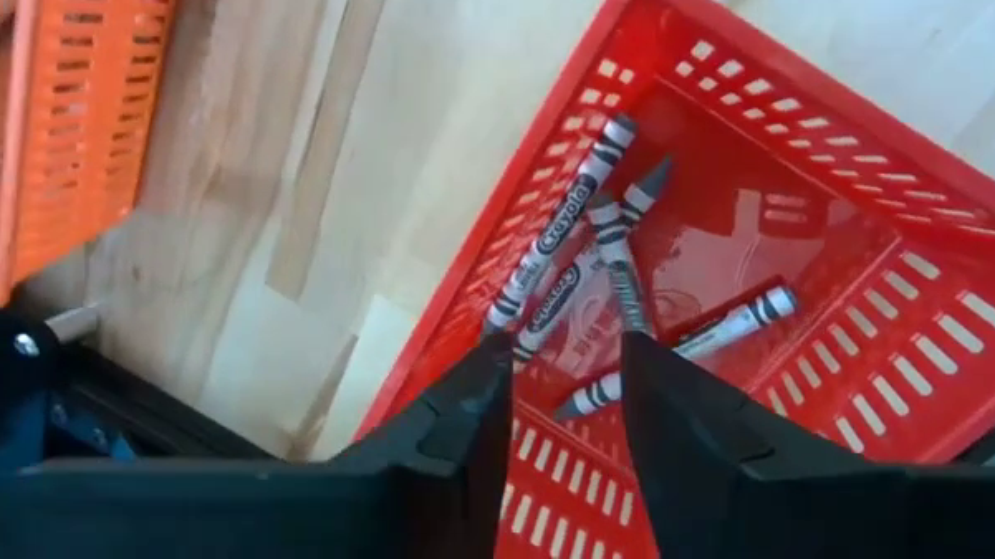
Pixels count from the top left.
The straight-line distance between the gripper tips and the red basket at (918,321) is 4 in.
